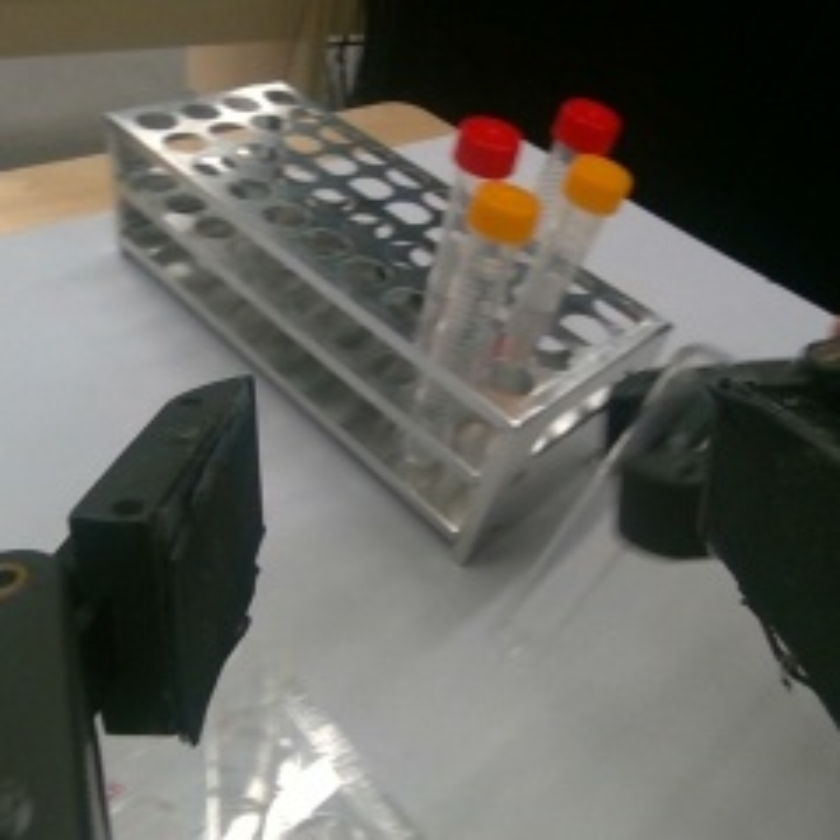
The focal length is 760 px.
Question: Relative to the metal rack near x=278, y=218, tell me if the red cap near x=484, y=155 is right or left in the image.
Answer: Right.

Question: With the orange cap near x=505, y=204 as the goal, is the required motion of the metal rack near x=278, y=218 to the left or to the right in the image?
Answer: Right.

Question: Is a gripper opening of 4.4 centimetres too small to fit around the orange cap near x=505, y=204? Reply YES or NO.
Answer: NO.

